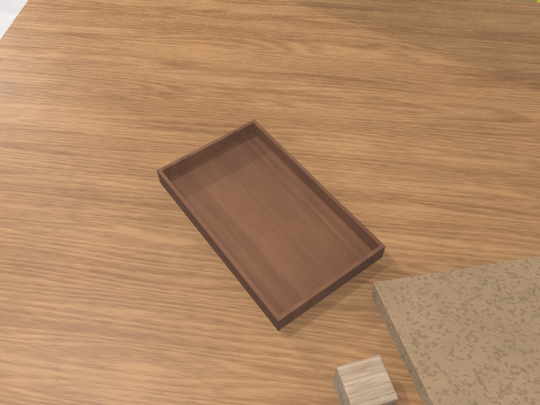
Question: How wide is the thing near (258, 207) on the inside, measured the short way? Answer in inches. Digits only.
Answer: 4.1

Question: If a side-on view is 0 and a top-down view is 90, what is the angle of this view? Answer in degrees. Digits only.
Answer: 53

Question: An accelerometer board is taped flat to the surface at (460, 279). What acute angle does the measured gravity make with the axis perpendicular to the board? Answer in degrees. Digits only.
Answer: 21

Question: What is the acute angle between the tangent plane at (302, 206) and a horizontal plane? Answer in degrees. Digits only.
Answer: 0

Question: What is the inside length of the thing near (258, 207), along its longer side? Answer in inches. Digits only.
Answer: 7.0

